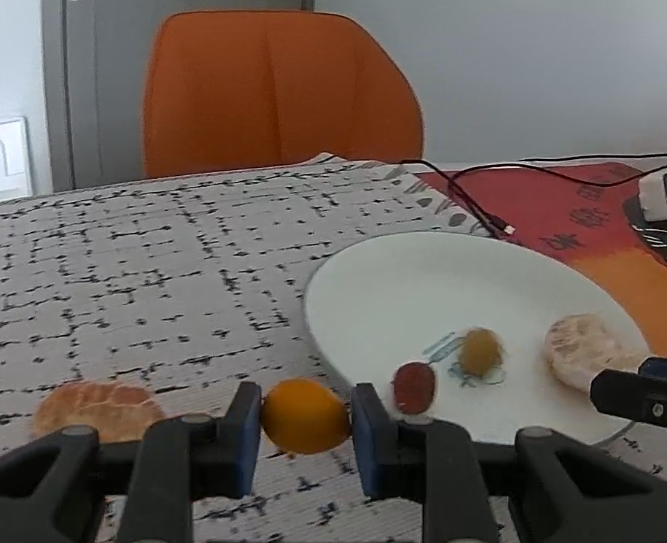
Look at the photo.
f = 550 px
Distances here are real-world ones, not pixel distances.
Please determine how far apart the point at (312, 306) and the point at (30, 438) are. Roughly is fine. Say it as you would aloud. Sixteen centimetres.
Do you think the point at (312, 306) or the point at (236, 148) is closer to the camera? The point at (312, 306).
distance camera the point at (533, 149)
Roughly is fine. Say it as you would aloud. One hundred three centimetres.
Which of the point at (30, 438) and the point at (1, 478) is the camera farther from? The point at (30, 438).
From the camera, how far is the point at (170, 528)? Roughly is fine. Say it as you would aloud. Six centimetres.
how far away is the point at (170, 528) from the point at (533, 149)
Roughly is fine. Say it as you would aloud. One hundred ten centimetres.
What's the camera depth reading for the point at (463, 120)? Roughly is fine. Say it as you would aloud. One hundred twenty centimetres.
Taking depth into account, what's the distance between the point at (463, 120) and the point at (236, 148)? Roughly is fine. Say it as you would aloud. Sixty-three centimetres.
